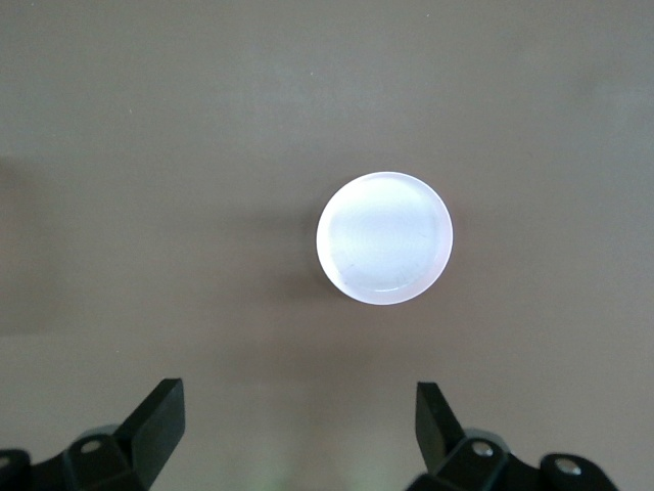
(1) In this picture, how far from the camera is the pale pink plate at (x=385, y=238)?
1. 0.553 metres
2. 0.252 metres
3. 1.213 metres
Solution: 1
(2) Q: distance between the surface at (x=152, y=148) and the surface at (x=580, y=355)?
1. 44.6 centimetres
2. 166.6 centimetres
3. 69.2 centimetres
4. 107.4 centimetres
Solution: 3
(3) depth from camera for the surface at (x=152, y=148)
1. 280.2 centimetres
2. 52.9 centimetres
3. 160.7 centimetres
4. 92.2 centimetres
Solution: 2
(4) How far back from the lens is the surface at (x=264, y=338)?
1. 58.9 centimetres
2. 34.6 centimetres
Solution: 1
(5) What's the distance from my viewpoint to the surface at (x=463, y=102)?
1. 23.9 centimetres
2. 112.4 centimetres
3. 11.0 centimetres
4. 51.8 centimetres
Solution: 4
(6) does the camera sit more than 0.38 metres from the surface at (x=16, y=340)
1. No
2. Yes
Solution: 2
